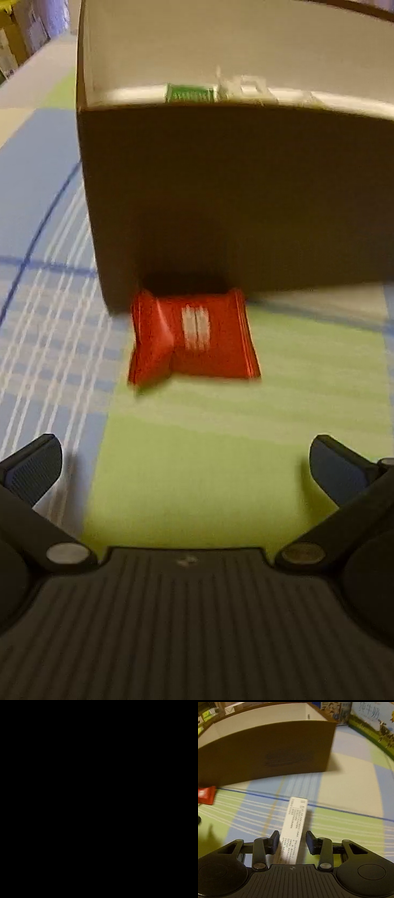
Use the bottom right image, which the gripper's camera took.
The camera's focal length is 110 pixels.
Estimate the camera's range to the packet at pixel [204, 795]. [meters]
0.202m

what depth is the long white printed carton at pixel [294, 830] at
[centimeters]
12.2cm

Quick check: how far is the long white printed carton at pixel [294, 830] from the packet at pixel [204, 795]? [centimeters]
23.3cm

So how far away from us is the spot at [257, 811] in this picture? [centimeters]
19.8cm

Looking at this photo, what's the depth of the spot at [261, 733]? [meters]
0.145m

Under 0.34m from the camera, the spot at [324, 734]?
yes

